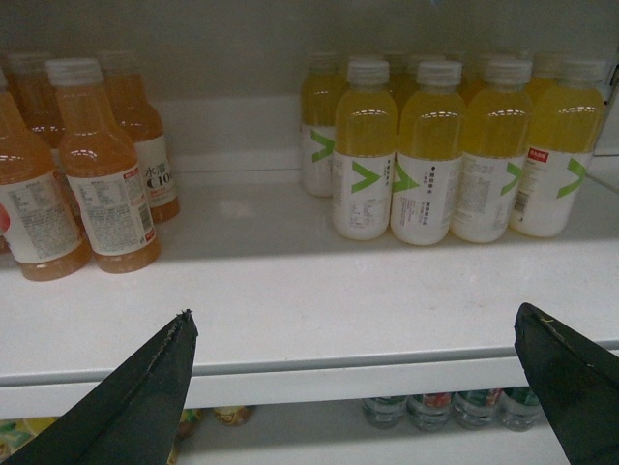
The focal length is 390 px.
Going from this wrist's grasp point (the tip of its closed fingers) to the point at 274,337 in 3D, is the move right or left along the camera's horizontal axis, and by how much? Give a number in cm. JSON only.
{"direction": "left", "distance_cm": 4.5}

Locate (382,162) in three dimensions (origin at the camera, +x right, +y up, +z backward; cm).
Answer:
(6.4, 8.1, -39.3)

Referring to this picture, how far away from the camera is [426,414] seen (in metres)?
0.543

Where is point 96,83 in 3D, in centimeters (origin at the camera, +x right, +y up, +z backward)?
(-19.1, 13.6, -33.1)

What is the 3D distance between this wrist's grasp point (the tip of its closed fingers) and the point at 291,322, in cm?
23.9

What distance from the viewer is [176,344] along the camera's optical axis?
86 mm

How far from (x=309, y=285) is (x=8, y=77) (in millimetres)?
378

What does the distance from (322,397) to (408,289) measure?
131mm

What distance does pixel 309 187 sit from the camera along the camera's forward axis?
21.50 inches

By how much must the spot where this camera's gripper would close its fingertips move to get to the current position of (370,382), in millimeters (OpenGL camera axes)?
(32, -88, -204)

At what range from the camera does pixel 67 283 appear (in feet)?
1.262

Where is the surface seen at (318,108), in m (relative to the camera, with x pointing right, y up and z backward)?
(0.000, 0.165, -0.481)

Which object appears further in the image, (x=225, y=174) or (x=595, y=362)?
(x=225, y=174)

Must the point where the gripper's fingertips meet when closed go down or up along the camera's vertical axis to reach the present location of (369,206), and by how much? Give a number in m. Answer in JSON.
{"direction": "up", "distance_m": 0.060}

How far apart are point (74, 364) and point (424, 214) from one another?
339 mm

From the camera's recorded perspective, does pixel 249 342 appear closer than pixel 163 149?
Yes

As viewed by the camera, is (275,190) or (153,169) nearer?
(153,169)

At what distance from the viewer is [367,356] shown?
300 millimetres

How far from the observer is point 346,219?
1.406ft

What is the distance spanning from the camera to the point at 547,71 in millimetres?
384

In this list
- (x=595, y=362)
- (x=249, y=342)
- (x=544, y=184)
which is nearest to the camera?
(x=595, y=362)

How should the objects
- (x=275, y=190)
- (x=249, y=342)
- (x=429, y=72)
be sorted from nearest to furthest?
(x=249, y=342) → (x=429, y=72) → (x=275, y=190)

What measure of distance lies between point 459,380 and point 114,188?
345 mm

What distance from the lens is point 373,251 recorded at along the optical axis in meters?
0.426

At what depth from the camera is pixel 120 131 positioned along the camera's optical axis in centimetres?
35.9

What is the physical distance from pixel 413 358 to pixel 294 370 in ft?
0.306

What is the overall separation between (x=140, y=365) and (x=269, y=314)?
267 mm
